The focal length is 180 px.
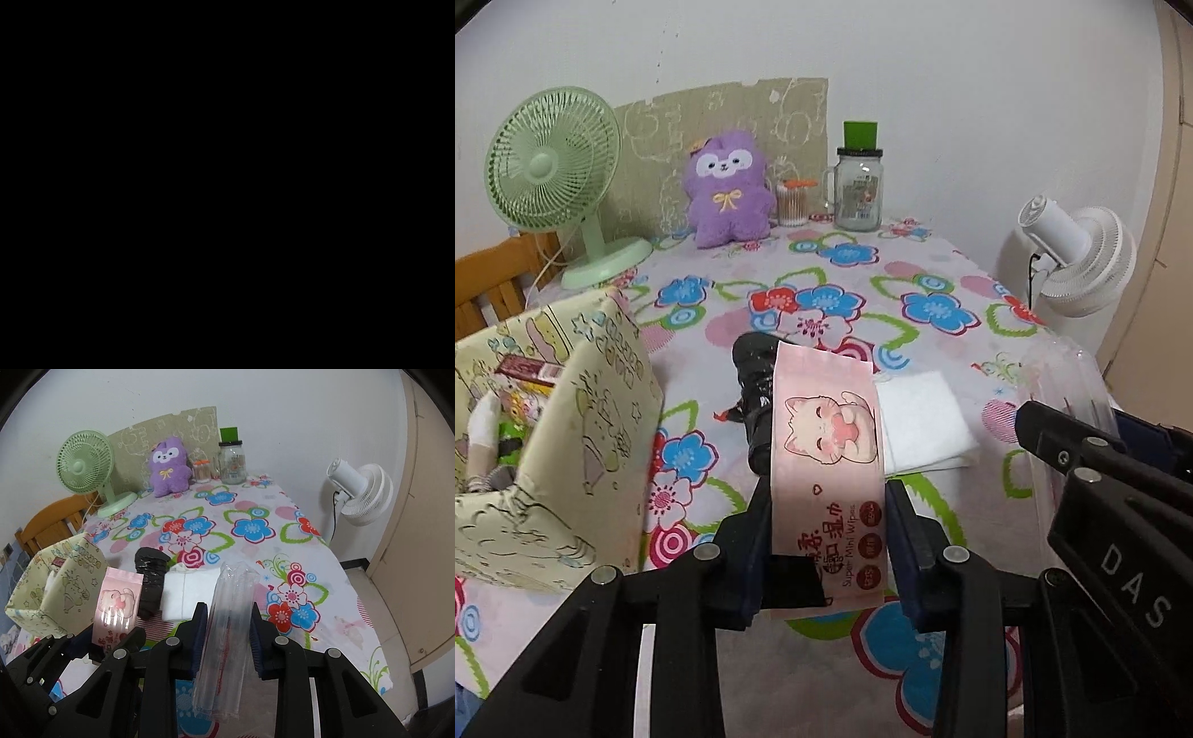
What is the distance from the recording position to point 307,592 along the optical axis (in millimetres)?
209

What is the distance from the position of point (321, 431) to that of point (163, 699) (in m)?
0.838

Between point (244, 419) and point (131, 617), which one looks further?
point (244, 419)

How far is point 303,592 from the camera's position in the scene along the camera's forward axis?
210mm

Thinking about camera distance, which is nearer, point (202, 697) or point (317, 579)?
point (202, 697)

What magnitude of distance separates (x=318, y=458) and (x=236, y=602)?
0.762 meters

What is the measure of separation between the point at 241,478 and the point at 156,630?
483 millimetres

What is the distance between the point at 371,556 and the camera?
1.016 metres

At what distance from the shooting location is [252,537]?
11.93 inches

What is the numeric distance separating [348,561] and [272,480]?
0.932 metres

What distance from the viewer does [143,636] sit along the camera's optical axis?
0.128 m

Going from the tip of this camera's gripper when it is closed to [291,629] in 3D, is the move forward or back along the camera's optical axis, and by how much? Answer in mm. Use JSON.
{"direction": "forward", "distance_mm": 48}

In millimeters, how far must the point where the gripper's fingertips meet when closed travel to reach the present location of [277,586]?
114

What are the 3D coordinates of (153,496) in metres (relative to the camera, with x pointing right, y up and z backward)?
(-0.250, 0.231, -0.534)

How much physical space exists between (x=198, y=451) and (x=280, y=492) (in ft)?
1.149

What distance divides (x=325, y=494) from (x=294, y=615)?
29.28 inches

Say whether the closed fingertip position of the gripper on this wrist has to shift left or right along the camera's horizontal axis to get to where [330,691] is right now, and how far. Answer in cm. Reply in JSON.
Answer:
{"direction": "right", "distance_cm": 4.1}

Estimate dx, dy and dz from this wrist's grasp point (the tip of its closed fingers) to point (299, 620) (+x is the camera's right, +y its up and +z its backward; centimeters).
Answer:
(8.5, -3.0, -5.5)

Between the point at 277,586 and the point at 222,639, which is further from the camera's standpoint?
the point at 277,586

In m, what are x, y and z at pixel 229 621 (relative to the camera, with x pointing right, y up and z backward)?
(0.002, -0.036, -0.103)

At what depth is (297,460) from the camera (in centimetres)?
58.0

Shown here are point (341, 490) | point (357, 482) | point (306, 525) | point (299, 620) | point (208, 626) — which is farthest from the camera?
point (341, 490)

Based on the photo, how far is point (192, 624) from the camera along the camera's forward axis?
9.4 cm

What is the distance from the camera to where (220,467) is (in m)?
0.486

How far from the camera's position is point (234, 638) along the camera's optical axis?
0.322 feet

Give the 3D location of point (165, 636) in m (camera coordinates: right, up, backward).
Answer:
(-0.072, -0.087, -0.185)

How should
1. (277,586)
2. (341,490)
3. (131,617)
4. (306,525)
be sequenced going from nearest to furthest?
(131,617), (277,586), (306,525), (341,490)
